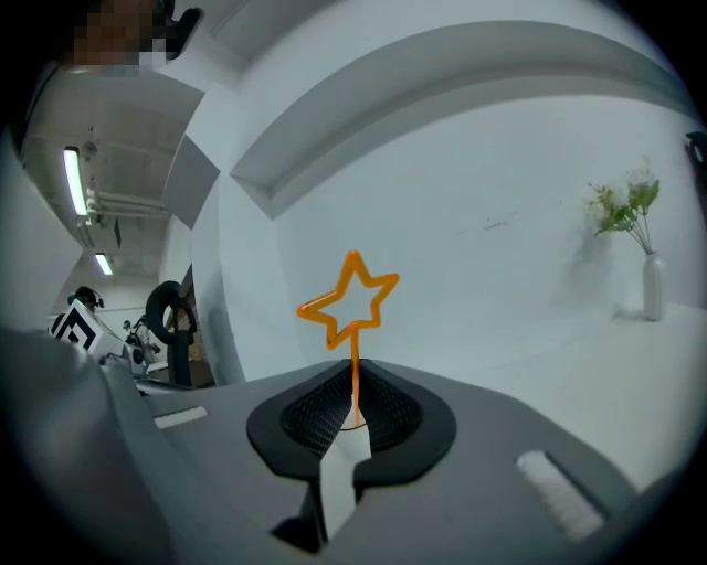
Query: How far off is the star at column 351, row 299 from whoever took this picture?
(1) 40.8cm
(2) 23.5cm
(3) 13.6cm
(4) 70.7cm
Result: 1
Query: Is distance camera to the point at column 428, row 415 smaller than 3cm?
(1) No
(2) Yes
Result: 1
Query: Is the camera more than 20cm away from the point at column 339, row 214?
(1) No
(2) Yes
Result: 2
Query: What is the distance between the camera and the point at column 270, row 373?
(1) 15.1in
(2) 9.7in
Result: 1
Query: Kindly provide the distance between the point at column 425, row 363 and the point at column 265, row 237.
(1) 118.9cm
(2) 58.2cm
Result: 2
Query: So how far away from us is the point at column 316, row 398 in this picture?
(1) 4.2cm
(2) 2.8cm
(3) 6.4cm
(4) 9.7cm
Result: 3
